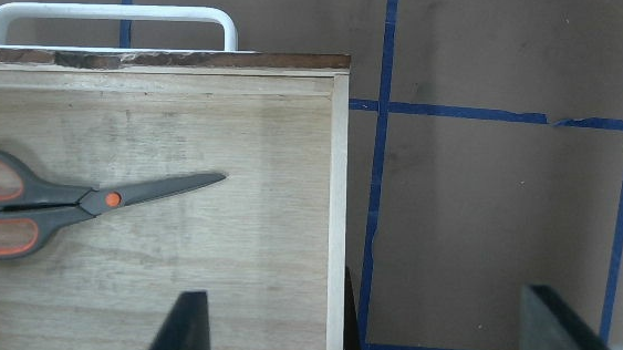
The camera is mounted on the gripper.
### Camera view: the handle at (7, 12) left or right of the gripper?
Left.

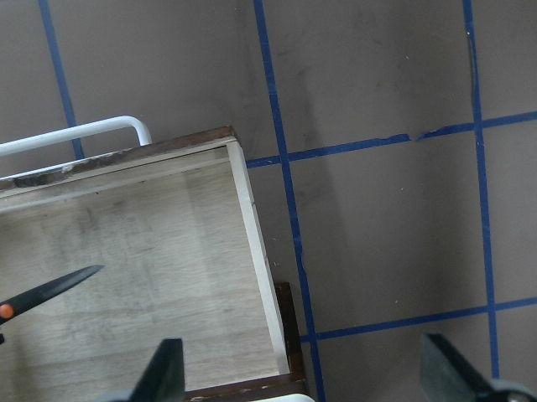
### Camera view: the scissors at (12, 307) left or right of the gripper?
Left.

